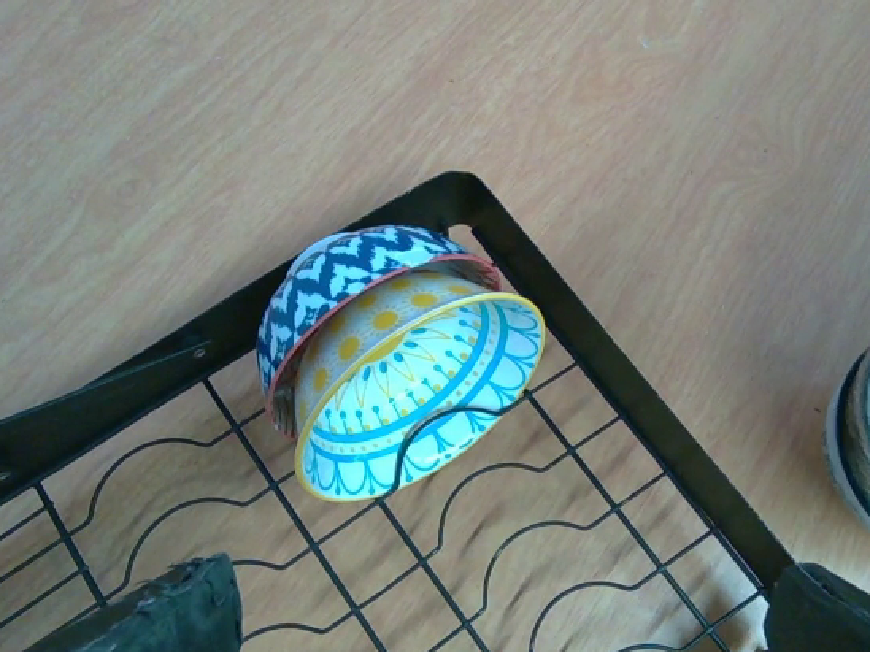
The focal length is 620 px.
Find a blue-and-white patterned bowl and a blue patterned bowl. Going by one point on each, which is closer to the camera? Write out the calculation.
Blue-and-white patterned bowl: at (473, 352), depth ≈ 30.9 cm
Blue patterned bowl: at (342, 265), depth ≈ 23.1 cm
Compare the depths: 23.1 < 30.9
Closer: blue patterned bowl
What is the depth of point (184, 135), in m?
0.38
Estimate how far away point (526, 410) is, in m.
0.34
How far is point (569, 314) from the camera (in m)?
0.30
